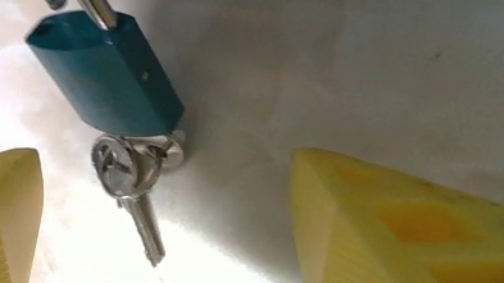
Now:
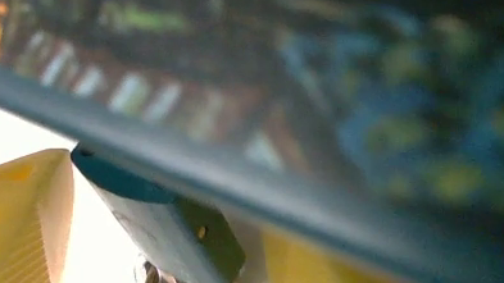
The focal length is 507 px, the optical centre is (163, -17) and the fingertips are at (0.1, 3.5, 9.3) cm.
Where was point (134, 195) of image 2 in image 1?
[77, 46]
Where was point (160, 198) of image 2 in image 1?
[98, 41]
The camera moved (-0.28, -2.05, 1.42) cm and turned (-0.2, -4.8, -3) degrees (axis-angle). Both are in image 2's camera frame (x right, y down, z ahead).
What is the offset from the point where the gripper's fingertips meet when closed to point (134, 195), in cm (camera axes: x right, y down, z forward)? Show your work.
In image 1: (77, 46)
Lens distortion: small
Corrected for the turn = (77, 46) rotated by (0.2, 4.8, 3) degrees = (117, 40)
Parallax in y = 40 − 195 = -155 px
Pixels from centre = 40 − (-17) = 57 px
Depth = (focal length × move down − pixels from centre × move ahead) / parallax = (507 × (-2.05) − 57 × 1.42) / (-155) = (-1039.35 − 80.94) / (-155) = -1120.29 / (-155) = 7.2 cm
Right of the camera = (x − centre x) × depth / focal length = (134 − 163) × 7.2 / 507 = -0.4 cm
Down from the camera = (y − centre y) × depth / focal length = (195 − (-17)) × 7.2 / 507 = 3.0 cm
From the fingertips = (right, down, depth) − fingertips = (-0.4, 3.0, 7.2) − (0.1, 3.5, 9.3) = (-0.5, -0.5, -2.1) cm
Is that point where the fingertips would close? maybe
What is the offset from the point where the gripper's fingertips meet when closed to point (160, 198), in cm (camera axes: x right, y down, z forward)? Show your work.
In image 1: (98, 41)
Lens distortion: small
Corrected for the turn = (98, 41) rotated by (0.2, 4.8, 3) degrees = (138, 36)
Parallax in y = 36 − 198 = -162 px
Pixels from centre = 36 − (-17) = 53 px
Depth = (focal length × move down − pixels from centre × move ahead) / parallax = (507 × (-2.05) − 53 × 1.42) / (-162) = (-1039.35 − 75.26) / (-162) = -1114.61 / (-162) = 6.9 cm
Right of the camera = (x − centre x) × depth / focal length = (160 − 163) × 6.9 / 507 = 0.0 cm
Down from the camera = (y − centre y) × depth / focal length = (198 − (-17)) × 6.9 / 507 = 2.9 cm
From the fingertips = (right, down, depth) − fingertips = (0.0, 2.9, 6.9) − (0.1, 3.5, 9.3) = (-0.1, -0.6, -2.4) cm
Is that point where the fingertips would close? maybe
